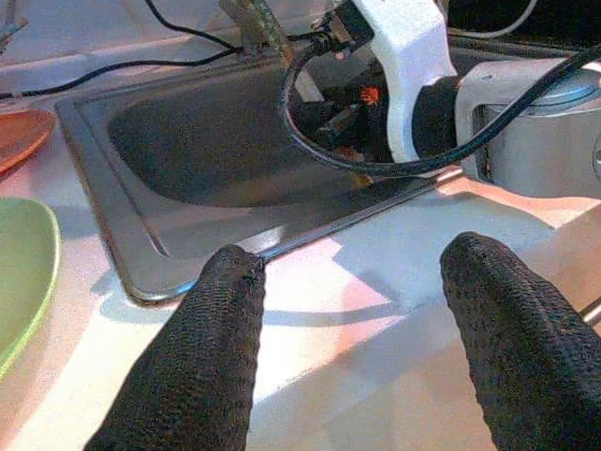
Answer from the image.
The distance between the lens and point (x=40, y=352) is 17.3 cm.
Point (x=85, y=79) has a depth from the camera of 52.7 cm.
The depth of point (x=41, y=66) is 50.4 cm.
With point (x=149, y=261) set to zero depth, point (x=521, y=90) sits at -3.5 cm.
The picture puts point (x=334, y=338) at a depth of 17.3 cm.
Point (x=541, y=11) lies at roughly 51.4 cm from the camera.
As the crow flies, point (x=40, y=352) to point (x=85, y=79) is 44.7 cm.
